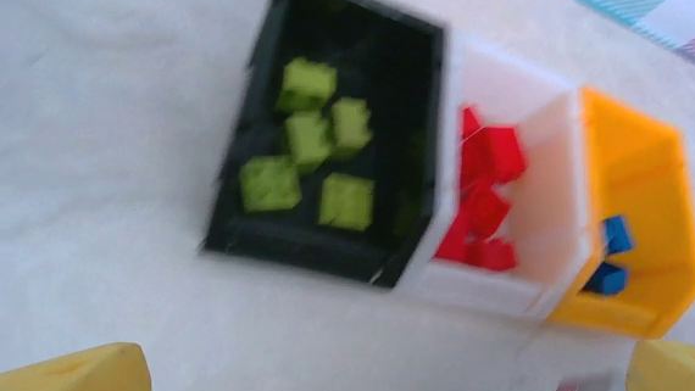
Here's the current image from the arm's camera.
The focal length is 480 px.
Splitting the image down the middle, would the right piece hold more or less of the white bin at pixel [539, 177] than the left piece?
More.

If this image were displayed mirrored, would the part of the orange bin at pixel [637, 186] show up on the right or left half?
Left.

